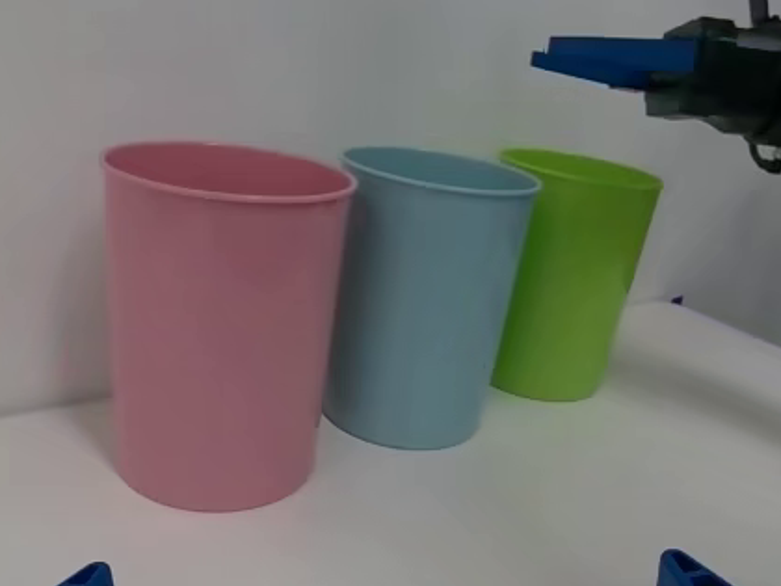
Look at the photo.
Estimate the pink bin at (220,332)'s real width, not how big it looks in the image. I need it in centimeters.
13.4 cm.
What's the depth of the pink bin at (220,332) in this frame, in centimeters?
41.4 cm.
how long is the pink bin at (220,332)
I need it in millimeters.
255 mm.
